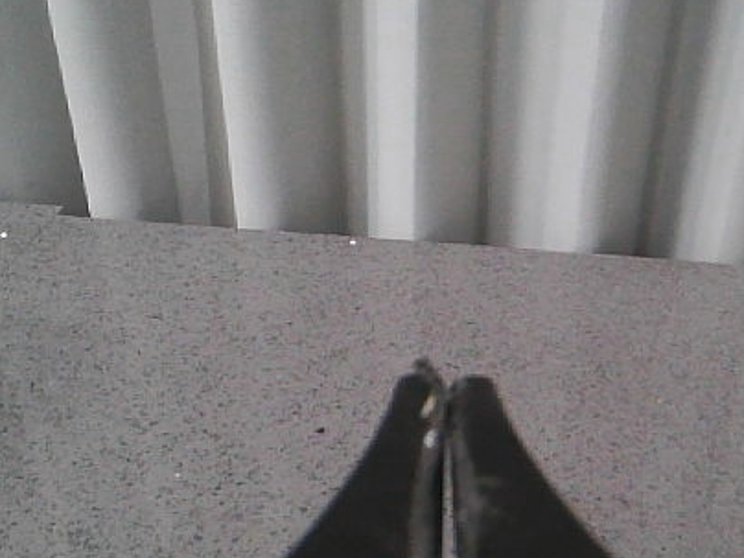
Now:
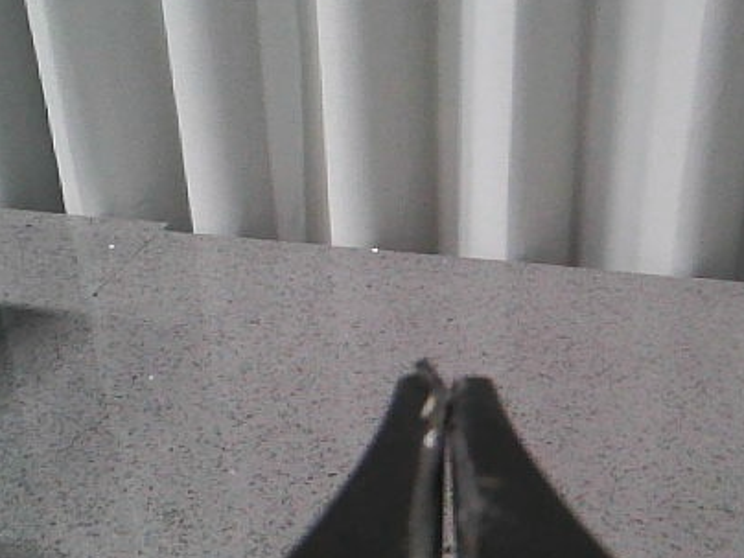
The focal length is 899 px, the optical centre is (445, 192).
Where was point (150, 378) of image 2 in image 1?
[49, 384]
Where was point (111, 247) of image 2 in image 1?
[3, 236]
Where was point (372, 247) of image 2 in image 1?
[279, 229]
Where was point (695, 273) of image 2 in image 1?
[597, 249]
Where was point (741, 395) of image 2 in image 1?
[638, 378]
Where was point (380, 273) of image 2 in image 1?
[287, 258]
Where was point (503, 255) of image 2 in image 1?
[411, 234]
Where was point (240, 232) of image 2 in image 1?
[140, 216]
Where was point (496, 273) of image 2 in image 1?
[404, 254]
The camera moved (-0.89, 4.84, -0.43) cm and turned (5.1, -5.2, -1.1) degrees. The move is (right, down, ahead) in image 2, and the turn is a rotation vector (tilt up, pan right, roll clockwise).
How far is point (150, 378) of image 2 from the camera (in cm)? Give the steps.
Match in image 1: (49, 384)
Lens distortion: small
Corrected for the turn = (49, 384) rotated by (-5.1, 5.2, 1.1) degrees = (131, 454)
Shift in y = 454 - 378 = 76 px
Pixels from centre = 454 - 192 = 262 px
Depth = (focal length * move down - pixels from centre * move ahead) / shift = (899 * 4.84 - 262 * (-0.43)) / 76 = (4351.16 - (-112.66)) / 76 = 4463.82 / 76 = 58.7 cm
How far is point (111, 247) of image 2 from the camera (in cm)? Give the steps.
Match in image 1: (3, 236)
Lens distortion: small
Corrected for the turn = (3, 236) rotated by (-5.1, 5.2, 1.1) degrees = (96, 306)
Shift in y = 306 - 247 = 59 px
Pixels from centre = 306 - 192 = 114 px
Depth = (focal length * move down - pixels from centre * move ahead) / shift = (899 * 4.84 - 114 * (-0.43)) / 59 = (4351.16 - (-49.02)) / 59 = 4400.18 / 59 = 74.6 cm
